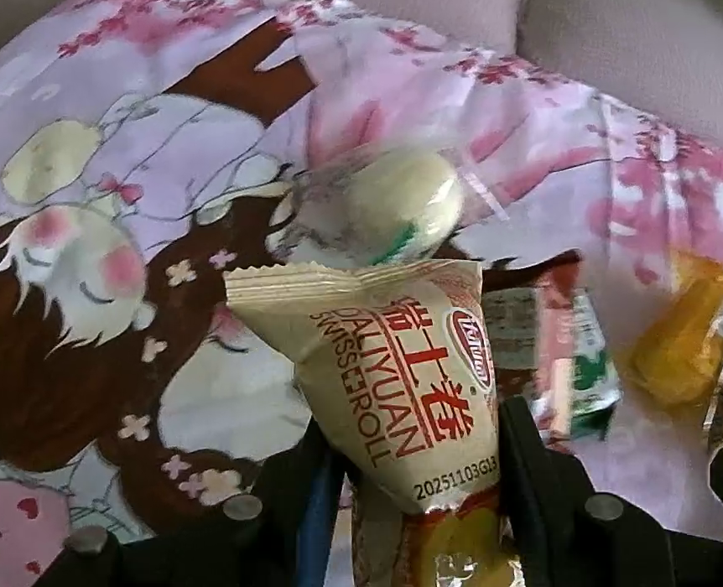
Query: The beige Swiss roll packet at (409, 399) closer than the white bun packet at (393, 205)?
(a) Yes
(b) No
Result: (a) Yes
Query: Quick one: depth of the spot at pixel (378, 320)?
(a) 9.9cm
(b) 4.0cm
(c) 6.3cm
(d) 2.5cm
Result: (a) 9.9cm
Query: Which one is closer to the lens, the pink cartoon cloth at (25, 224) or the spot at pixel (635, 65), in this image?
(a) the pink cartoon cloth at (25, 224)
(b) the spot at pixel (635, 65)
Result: (a) the pink cartoon cloth at (25, 224)
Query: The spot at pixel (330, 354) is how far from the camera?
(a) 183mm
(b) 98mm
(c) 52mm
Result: (b) 98mm
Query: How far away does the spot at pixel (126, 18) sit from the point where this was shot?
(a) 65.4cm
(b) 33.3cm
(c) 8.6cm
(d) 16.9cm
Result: (b) 33.3cm
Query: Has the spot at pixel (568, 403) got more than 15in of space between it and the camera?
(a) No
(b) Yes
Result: (a) No
